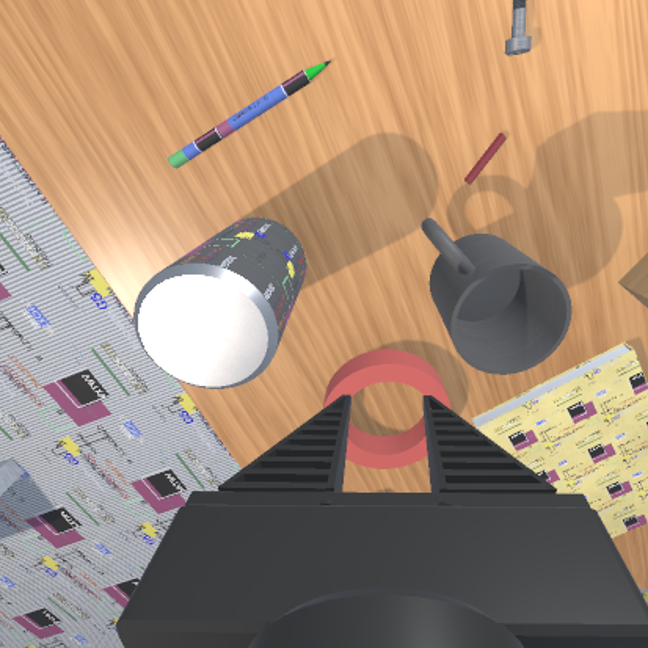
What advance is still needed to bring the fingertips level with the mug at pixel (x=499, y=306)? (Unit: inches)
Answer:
5.9in
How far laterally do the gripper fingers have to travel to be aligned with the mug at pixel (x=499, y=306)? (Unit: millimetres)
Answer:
right: 90mm
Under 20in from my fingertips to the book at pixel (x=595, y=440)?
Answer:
yes
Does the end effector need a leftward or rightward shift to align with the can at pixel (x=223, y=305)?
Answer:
left
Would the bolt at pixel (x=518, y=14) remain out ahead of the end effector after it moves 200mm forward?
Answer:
no
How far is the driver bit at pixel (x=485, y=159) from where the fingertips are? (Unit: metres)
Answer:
0.185m
